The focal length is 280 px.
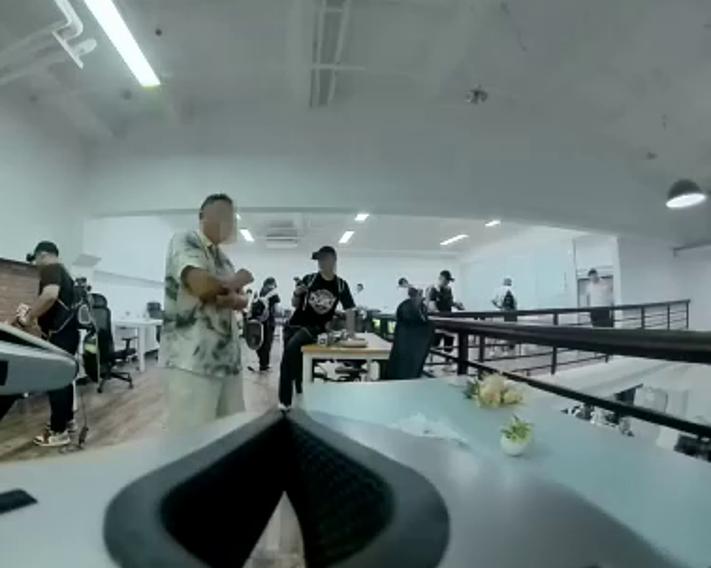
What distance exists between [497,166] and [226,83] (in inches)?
131.71

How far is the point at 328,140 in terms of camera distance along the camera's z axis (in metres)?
2.970

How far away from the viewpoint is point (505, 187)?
3462 millimetres

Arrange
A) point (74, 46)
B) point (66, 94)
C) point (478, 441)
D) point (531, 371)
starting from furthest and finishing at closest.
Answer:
point (531, 371) → point (66, 94) → point (74, 46) → point (478, 441)

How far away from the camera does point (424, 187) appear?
3234 mm

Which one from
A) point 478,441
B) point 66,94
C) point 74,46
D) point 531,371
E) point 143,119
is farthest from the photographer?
point 531,371

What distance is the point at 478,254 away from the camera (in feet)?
18.734

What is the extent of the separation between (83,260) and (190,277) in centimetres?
270.7

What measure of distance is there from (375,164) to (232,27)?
6.524 ft

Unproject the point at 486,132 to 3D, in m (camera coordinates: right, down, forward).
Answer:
(1.704, -1.857, 3.292)

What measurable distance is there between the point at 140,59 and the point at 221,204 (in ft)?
4.877

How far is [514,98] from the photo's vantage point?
315.2 cm

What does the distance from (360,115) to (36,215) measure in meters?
3.687

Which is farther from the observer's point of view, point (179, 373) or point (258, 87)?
point (258, 87)

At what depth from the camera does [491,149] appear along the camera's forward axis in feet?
10.963

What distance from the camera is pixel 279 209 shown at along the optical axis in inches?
112.93

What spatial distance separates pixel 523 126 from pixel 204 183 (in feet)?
13.329

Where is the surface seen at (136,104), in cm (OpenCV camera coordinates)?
(-234.7, -205.5, 222.4)

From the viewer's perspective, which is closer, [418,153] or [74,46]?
[74,46]

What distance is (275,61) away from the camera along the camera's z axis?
2218 mm

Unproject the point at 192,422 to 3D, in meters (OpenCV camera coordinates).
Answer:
(-0.685, 0.621, 1.036)

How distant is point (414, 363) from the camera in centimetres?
176.3
